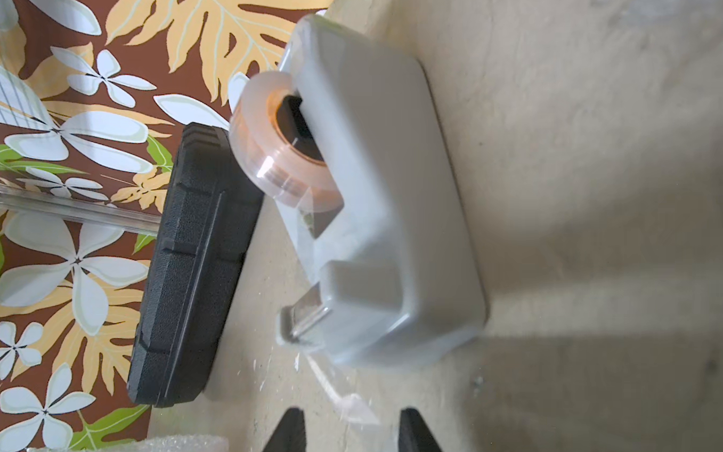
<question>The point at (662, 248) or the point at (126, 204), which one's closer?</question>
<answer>The point at (662, 248)</answer>
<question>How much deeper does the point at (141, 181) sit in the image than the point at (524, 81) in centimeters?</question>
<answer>55.4 cm</answer>
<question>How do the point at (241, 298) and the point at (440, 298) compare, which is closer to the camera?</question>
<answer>The point at (440, 298)</answer>
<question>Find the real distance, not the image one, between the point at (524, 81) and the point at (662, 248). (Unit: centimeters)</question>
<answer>5.6 cm</answer>
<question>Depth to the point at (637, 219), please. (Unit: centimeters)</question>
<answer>7.6 cm</answer>
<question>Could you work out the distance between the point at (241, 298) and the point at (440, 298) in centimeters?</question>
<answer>25.2 cm</answer>
